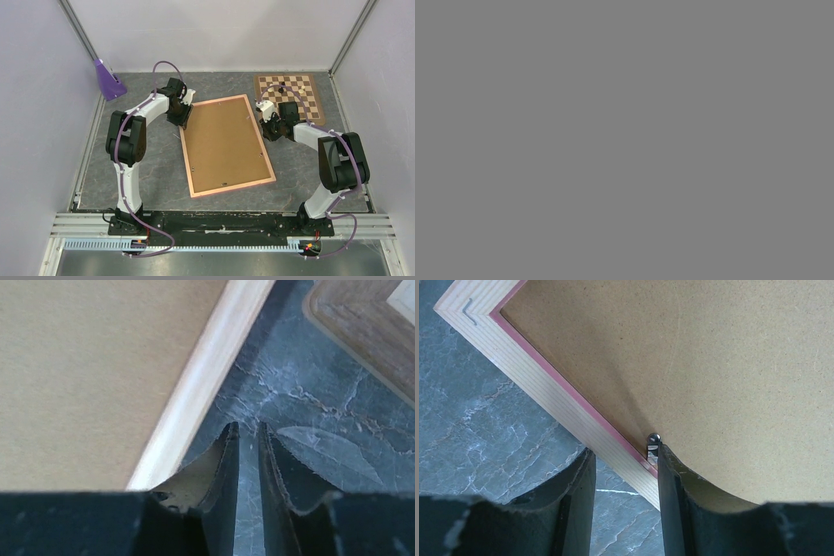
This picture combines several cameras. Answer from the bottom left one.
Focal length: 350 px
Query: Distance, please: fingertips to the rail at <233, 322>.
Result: 0.045 m
